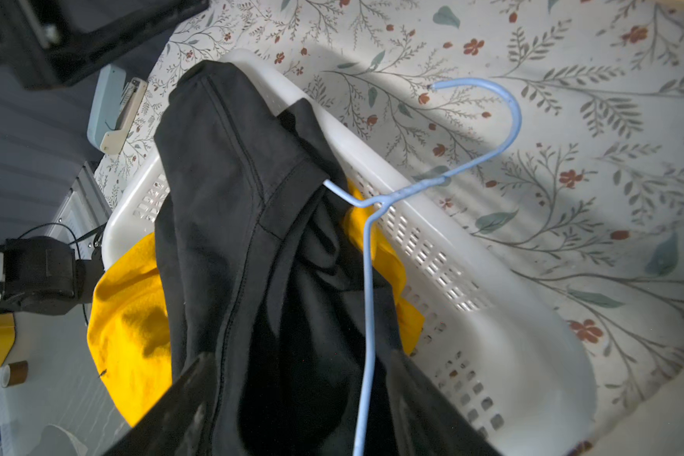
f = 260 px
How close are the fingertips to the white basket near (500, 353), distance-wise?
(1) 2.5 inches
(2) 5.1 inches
2

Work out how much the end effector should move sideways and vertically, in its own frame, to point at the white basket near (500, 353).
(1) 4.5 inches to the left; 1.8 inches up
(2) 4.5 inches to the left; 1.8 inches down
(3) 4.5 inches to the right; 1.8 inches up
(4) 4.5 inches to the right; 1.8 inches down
4

